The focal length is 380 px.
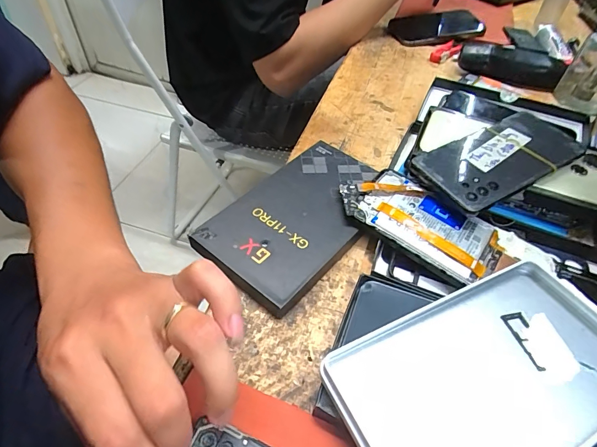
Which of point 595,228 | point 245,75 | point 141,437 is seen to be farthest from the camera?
point 245,75

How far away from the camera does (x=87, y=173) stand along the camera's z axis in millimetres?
293

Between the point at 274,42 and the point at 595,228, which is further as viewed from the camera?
the point at 274,42

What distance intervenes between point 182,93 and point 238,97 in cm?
15.2

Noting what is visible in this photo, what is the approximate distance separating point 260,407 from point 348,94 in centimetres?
37.3

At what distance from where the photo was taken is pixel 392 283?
275 mm

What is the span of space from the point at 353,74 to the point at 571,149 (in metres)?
0.27

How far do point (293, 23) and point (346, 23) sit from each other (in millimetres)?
84

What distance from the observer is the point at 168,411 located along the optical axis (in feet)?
0.54

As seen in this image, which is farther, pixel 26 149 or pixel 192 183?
pixel 192 183

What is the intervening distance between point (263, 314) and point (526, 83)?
18.15 inches

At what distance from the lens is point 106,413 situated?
0.16 meters

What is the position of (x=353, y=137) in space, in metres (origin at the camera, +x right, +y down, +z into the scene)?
(0.060, -0.094, 0.413)

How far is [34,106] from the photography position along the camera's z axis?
0.30 metres

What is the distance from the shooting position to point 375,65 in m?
0.52

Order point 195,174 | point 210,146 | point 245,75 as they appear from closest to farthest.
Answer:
point 245,75, point 210,146, point 195,174

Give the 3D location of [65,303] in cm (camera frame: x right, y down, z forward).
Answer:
(-12.7, 4.3, 20.4)

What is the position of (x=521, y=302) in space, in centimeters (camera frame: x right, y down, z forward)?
(15.3, 5.4, 26.2)

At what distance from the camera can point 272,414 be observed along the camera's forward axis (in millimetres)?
223

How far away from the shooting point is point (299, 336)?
0.26 m

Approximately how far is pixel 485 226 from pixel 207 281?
0.23 meters

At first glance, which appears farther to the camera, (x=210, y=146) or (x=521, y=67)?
(x=210, y=146)

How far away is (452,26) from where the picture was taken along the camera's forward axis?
0.62 metres
